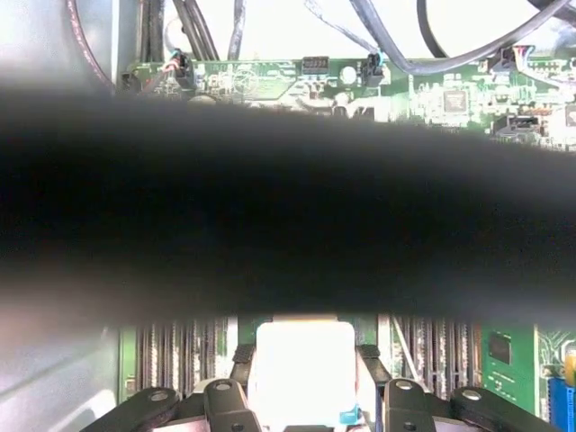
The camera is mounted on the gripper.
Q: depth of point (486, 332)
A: around 6.1 inches
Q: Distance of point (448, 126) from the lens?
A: around 6.8 inches
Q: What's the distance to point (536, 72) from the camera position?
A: around 6.8 inches
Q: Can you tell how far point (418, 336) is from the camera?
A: around 6.5 inches
